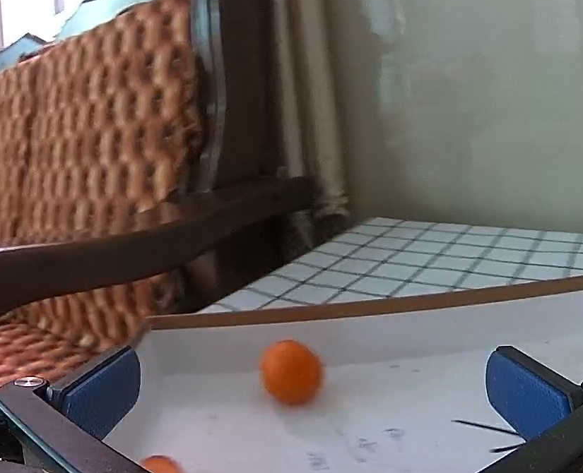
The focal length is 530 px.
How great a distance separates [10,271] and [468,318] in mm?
346

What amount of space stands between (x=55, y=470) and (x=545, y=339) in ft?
1.130

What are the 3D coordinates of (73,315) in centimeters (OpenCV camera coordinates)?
(-35.8, 13.0, 81.1)

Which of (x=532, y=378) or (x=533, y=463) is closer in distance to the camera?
(x=533, y=463)

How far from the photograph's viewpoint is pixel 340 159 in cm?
75.0

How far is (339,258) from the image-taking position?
0.580 meters

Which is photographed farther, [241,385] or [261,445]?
[241,385]

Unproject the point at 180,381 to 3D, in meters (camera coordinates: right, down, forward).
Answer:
(-0.077, 0.100, 0.348)

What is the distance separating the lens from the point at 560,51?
21.45 inches

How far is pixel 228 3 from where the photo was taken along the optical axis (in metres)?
0.634

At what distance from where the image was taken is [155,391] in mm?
331

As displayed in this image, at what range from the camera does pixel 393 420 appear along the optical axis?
0.941 feet

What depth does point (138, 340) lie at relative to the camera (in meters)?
0.334

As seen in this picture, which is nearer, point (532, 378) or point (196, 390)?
point (532, 378)

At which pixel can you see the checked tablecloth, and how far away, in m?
[456, 258], 0.533 m

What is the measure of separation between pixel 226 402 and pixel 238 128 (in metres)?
0.427

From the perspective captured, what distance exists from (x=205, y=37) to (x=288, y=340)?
466 mm

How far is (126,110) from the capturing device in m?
0.719
